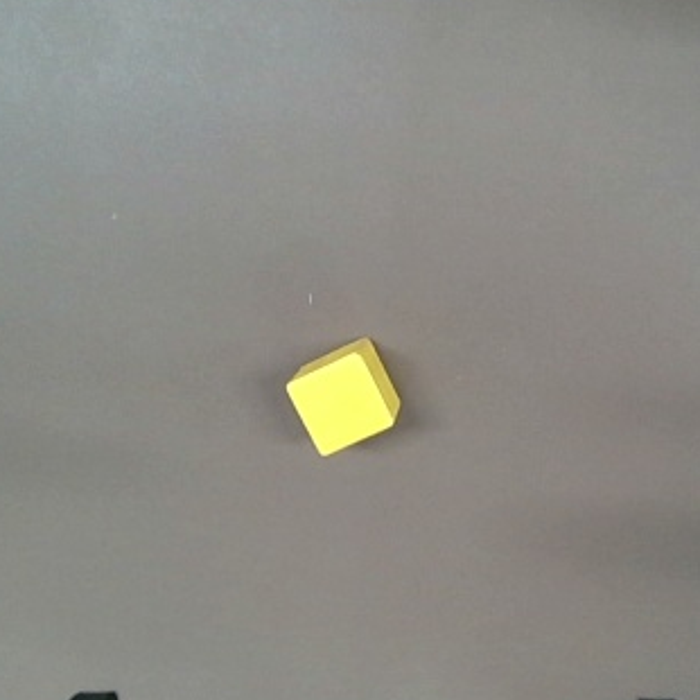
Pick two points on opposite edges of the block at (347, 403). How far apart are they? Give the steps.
True size ≈ 5.8 cm
Edges: (324, 355), (367, 442)
Size in pixels = √((367 - 324)² + (442 - 355)²) = 97 px
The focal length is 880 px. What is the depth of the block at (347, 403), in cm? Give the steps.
Distance = focal length · true size / size in pixels = 880 · 5.8 / 97 = 52.6 cm
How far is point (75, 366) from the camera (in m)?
0.57
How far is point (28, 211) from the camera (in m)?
0.55
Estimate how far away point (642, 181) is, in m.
0.53
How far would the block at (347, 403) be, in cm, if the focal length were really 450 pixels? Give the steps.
Distance = focal length · true size / size in pixels = 450 · 5.8 / 97 = 26.9 cm
